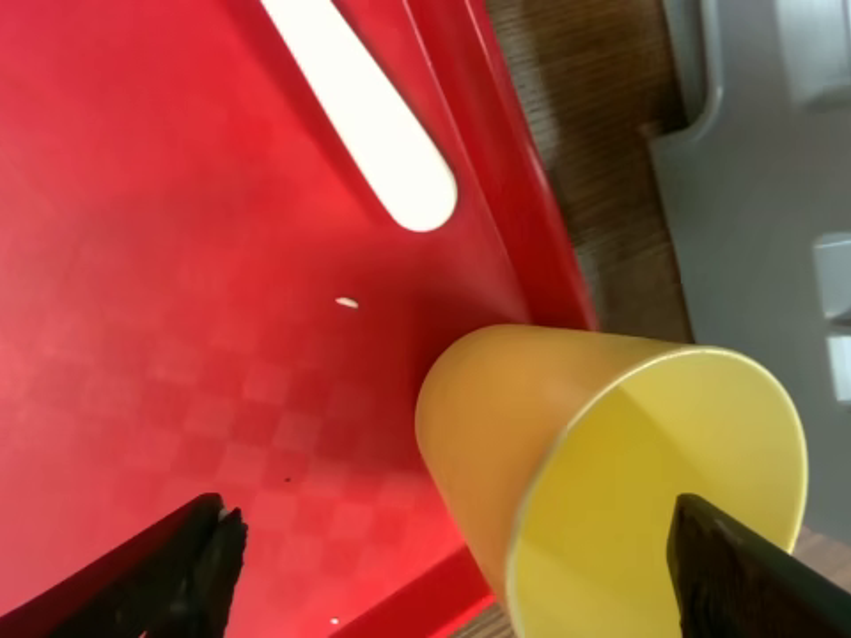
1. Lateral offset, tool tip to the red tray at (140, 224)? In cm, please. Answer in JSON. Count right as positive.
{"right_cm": -8.0}
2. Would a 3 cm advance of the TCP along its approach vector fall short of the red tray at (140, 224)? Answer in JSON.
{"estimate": true}
